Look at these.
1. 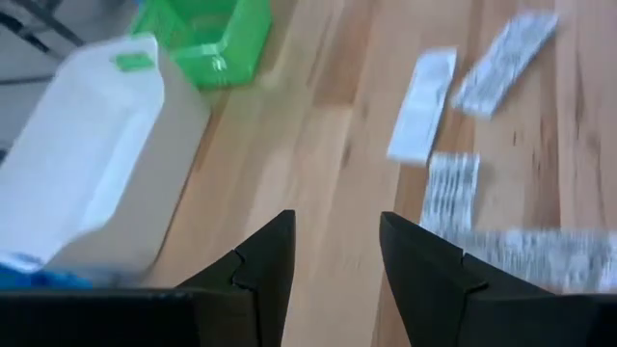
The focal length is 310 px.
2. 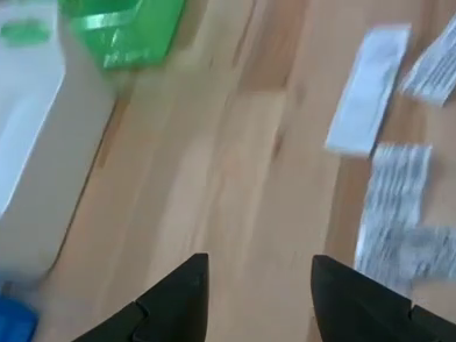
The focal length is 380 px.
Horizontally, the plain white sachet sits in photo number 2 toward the right.
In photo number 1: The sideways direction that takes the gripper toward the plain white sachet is right.
